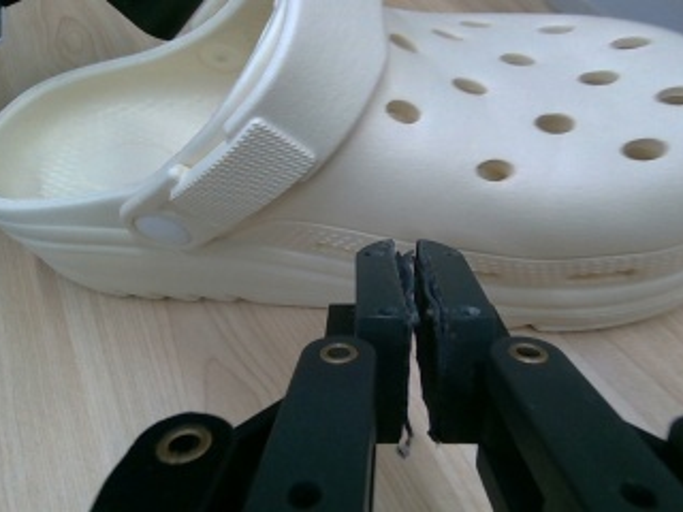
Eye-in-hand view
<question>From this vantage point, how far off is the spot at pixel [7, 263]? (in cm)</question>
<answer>Approximately 21.8 centimetres</answer>
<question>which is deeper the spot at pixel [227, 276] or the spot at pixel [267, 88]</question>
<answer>The spot at pixel [227, 276]</answer>
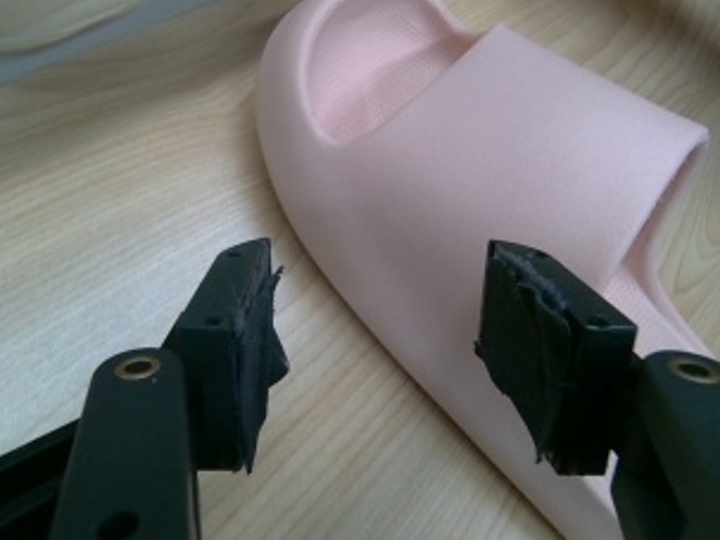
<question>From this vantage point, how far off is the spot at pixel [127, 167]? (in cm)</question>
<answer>Approximately 16.6 centimetres</answer>
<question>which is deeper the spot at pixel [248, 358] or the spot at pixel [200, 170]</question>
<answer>The spot at pixel [200, 170]</answer>
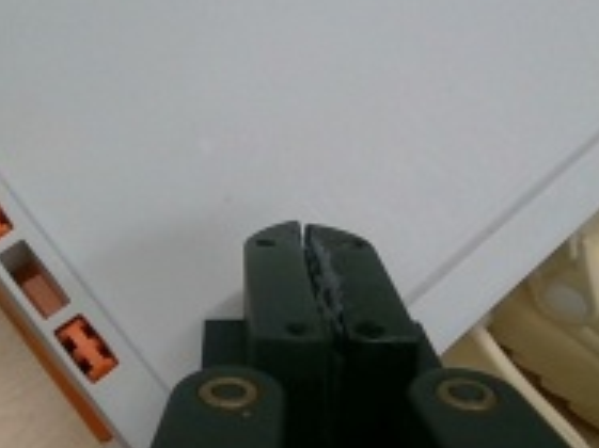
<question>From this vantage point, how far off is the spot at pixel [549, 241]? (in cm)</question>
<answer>Approximately 12.0 centimetres</answer>
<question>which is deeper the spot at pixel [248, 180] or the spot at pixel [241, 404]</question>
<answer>The spot at pixel [248, 180]</answer>
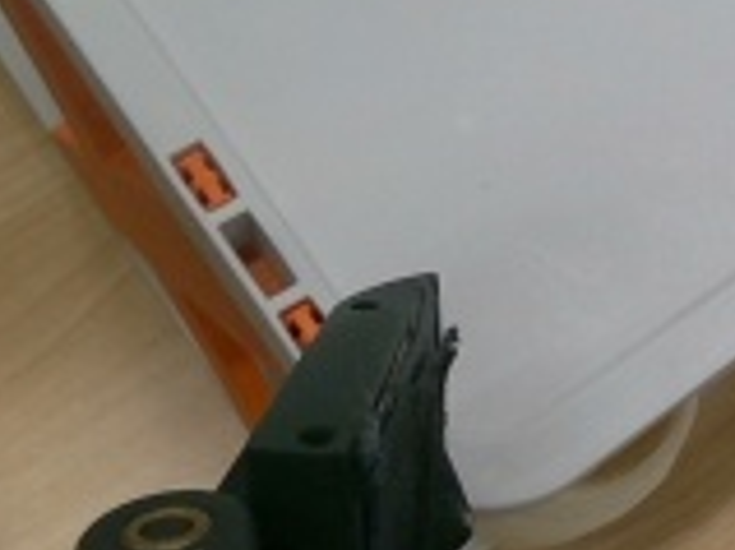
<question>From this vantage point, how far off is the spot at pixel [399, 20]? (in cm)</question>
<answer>Approximately 15.7 centimetres</answer>
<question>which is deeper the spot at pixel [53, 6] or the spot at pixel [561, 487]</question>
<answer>The spot at pixel [53, 6]</answer>
